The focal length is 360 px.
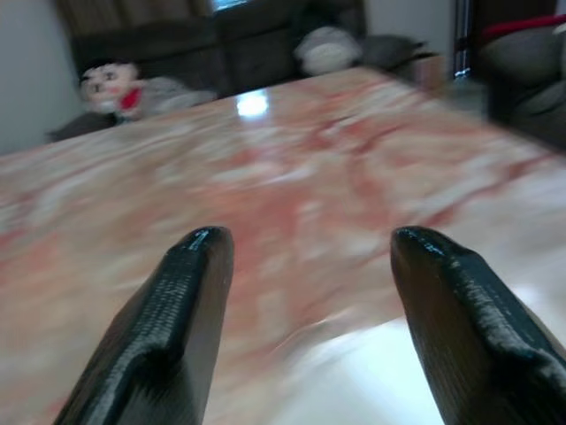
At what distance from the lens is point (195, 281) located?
2.67 inches

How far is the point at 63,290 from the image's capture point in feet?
0.91

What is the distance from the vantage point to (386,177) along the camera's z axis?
321 mm

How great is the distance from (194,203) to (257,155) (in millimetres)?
108

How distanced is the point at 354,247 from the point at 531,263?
0.10 metres

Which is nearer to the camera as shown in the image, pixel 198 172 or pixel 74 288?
pixel 74 288

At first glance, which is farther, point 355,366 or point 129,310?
point 355,366

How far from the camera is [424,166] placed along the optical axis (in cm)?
32.2

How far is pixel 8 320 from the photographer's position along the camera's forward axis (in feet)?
0.85

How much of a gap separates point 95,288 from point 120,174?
242mm

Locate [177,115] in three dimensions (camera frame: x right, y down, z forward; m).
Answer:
(-0.216, -0.190, 0.711)

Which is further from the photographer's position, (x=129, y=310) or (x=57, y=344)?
(x=57, y=344)

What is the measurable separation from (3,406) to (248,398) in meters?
0.14

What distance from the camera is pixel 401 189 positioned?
0.30 metres

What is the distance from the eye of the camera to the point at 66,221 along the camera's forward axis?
38.5 cm

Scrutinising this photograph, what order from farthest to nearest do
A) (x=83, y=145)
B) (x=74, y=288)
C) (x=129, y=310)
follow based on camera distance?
(x=83, y=145) > (x=74, y=288) > (x=129, y=310)

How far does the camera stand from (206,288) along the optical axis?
70 mm

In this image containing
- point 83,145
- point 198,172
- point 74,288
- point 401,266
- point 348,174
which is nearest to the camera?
point 401,266

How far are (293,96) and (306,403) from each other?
570mm

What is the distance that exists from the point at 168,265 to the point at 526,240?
8.99 inches

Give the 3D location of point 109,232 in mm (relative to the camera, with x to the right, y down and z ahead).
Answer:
(-170, 20, 343)

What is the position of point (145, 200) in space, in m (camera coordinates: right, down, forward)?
(-0.152, -0.012, 0.387)

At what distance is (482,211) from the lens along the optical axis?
0.833 ft
